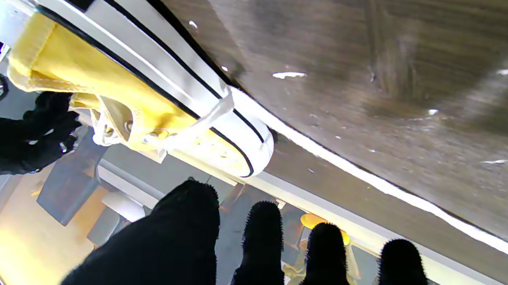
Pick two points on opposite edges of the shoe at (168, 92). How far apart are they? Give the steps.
Real size ≈ 18.1 cm
Opposite edges: (37, 5), (269, 160)
Size in pixels = √((269 − 37)² + (160 − 5)²) = 279 px
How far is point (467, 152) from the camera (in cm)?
14.4
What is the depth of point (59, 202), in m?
0.744
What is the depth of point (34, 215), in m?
0.758
